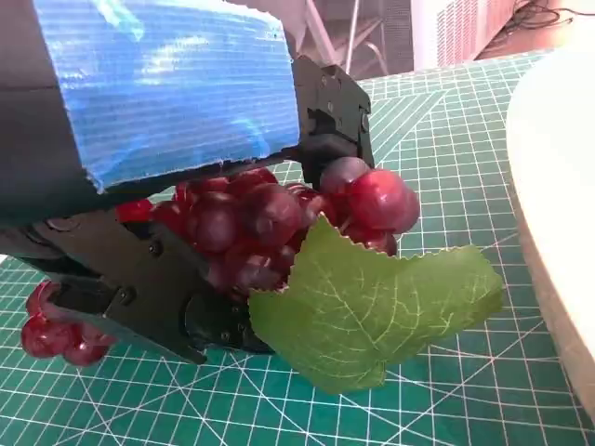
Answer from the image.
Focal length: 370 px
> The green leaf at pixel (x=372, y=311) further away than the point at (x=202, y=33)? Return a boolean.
True
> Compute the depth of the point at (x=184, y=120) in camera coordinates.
6.2 cm.
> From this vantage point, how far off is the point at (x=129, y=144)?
5.7 cm.
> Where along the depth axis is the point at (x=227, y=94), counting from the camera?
6.7 cm.
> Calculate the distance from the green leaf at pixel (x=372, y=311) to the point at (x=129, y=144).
6.1 cm.
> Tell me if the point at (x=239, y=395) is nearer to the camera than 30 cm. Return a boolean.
True
